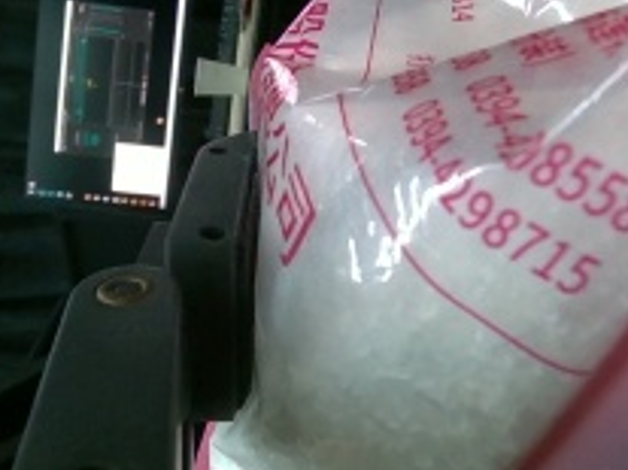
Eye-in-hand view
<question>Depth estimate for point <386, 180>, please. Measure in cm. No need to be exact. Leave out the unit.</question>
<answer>7</answer>
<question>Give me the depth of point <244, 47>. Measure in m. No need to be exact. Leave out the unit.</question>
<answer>1.32</answer>
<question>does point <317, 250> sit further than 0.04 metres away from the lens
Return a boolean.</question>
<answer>True</answer>
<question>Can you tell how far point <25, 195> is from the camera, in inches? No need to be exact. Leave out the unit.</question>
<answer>69</answer>
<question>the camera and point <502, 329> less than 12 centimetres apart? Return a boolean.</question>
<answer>True</answer>
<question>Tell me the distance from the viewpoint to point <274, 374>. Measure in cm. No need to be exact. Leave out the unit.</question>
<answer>8</answer>
